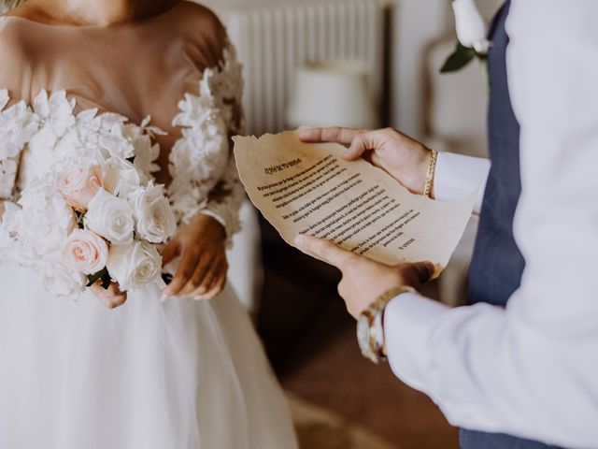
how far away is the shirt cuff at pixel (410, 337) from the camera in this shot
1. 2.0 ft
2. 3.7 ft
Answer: 2. 3.7 ft
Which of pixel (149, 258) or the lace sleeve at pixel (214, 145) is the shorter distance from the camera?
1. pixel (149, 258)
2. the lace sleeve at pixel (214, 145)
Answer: 1. pixel (149, 258)
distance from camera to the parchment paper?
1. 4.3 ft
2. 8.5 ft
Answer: 1. 4.3 ft
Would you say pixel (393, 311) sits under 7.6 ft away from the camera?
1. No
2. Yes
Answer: 2. Yes
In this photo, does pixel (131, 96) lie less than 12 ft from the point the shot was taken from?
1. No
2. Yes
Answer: 2. Yes
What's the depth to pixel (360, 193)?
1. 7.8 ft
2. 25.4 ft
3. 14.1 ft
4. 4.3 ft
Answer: 4. 4.3 ft
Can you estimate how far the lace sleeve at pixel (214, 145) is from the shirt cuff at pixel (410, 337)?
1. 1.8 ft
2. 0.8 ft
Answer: 1. 1.8 ft
